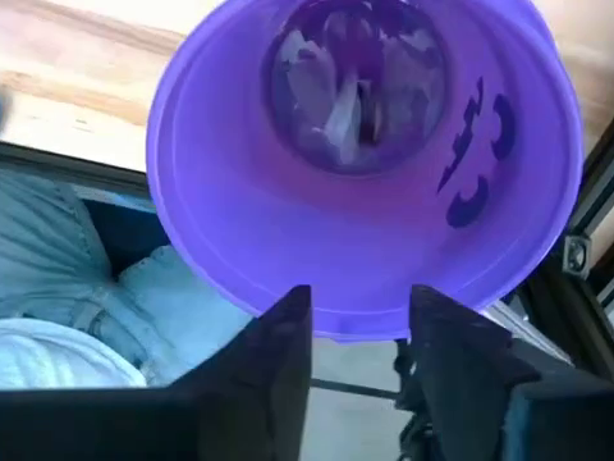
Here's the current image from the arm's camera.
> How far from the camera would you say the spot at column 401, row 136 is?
Approx. 23.8 centimetres
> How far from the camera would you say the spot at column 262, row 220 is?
Approx. 20.7 centimetres
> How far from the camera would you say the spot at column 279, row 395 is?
Approx. 6.5 centimetres
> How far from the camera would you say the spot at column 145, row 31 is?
Approx. 22.8 centimetres
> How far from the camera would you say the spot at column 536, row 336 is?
Approx. 22.1 centimetres
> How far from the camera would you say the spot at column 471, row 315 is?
Approx. 8.3 centimetres
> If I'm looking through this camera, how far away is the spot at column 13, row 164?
Approx. 28.6 centimetres
